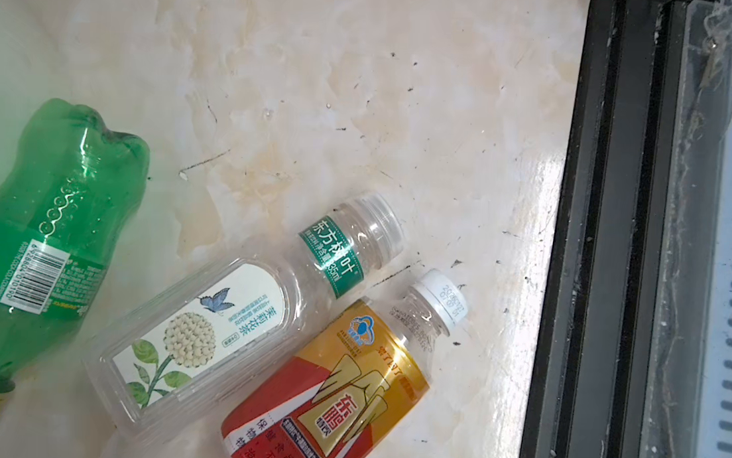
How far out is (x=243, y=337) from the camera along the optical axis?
20.5 cm

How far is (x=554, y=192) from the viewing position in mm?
280

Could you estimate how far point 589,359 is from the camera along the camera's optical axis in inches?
10.04

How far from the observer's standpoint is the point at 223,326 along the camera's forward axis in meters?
0.205

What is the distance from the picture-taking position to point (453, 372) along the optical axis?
257 millimetres

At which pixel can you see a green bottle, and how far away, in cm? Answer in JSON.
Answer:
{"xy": [40, 255], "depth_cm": 21.9}

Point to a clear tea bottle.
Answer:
(212, 339)

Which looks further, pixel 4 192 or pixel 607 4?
pixel 607 4

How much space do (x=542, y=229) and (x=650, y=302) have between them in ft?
0.242

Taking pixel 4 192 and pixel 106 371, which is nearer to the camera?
pixel 106 371

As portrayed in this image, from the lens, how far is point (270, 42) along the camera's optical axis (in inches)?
12.06

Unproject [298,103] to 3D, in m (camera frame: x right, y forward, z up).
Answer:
(-0.043, 0.296, 0.075)

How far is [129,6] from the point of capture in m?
0.314

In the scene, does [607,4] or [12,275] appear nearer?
[12,275]

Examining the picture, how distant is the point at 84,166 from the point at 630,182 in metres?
0.315

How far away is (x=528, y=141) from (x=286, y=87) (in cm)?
15.9

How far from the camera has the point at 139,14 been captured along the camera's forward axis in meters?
0.312

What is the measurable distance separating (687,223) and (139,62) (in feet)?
1.184

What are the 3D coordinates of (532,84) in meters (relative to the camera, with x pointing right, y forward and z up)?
(0.109, 0.297, 0.087)
